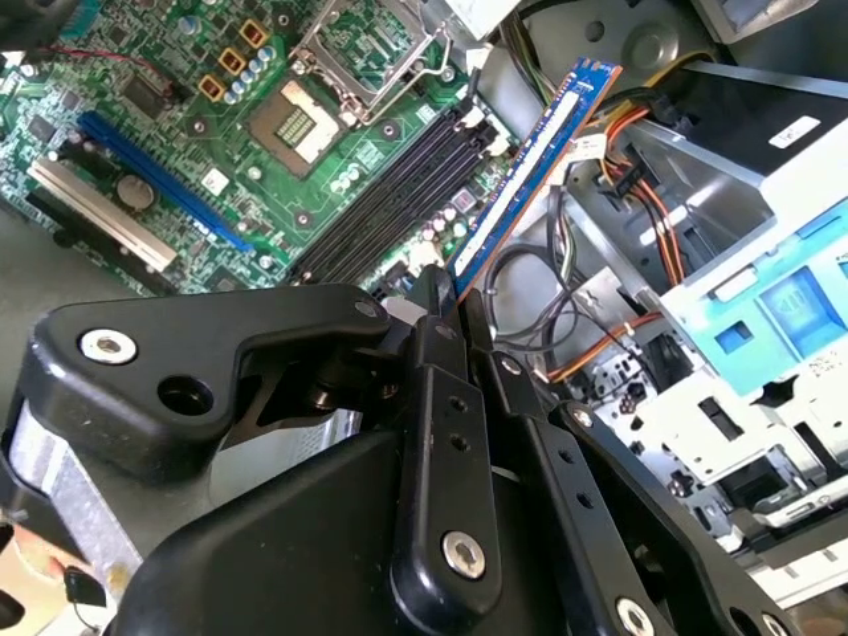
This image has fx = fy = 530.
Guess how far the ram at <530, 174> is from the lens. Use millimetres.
147
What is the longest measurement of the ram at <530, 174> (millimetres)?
70
